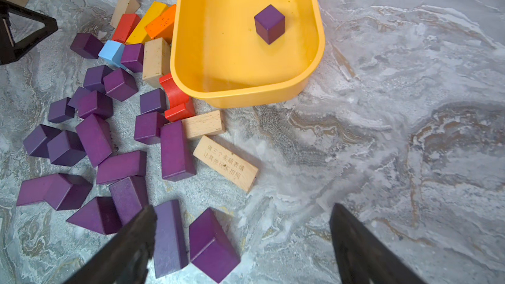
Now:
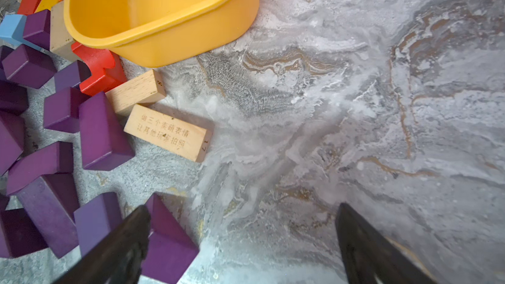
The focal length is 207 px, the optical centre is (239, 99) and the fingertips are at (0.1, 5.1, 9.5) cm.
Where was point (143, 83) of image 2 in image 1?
[211, 120]
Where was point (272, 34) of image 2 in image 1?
[316, 101]
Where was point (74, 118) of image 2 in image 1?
[157, 136]
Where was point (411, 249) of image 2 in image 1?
out of view
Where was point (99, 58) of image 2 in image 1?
[177, 90]
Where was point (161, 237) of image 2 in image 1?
[218, 245]
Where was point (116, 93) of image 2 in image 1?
[188, 122]
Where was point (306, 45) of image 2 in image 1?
[342, 117]
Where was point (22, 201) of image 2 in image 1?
[112, 192]
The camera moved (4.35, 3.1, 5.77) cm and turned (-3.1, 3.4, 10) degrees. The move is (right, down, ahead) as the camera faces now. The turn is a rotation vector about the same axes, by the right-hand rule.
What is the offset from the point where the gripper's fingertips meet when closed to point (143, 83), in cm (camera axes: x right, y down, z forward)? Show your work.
In image 1: (211, 120)
Lens distortion: small
Corrected for the turn = (211, 120) rotated by (3.1, -3.4, -10) degrees = (202, 115)
Parallax in x = 202 - 143 = 59 px
Pixels from centre = 202 - 239 = -37 px
Depth = (focal length * move right - pixels from centre * move ahead) / parallax = (207 * 4.35 - (-37) * 5.77) / 59 = (900.45 - (-213.49)) / 59 = 1113.94 / 59 = 18.9 cm
Right of the camera ~ -8.8 cm
Down from the camera ~ -1.3 cm
Offset = (right, down, depth) - fingertips = (-8.8, -1.3, 18.9) - (0.1, 5.1, 9.5) = (-8.9, -6.4, 9.4) cm
Between the fingers? no
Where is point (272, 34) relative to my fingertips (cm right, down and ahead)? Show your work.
In image 1: (316, 101)
Lens distortion: small, but non-square pixels can throw off triangulation
Estimated depth ~ 19.1 cm
Right of the camera ~ 3.1 cm
Down from the camera ~ -5.6 cm
Offset = (right, down, depth) - fingertips = (3.1, -5.6, 19.1) - (0.1, 5.1, 9.5) = (3.0, -10.7, 9.6) cm
Between the fingers? no
